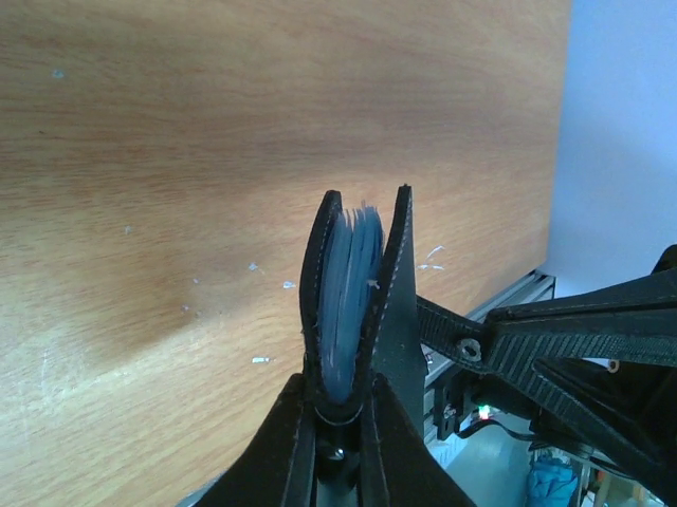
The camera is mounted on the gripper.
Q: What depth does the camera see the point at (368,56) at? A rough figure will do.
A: 27cm
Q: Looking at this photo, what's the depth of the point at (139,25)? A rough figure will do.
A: 16cm
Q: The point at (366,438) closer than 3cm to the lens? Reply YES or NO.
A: NO
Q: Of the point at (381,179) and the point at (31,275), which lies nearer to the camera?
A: the point at (31,275)
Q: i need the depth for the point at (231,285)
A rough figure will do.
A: 21cm
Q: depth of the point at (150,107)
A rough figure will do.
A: 17cm
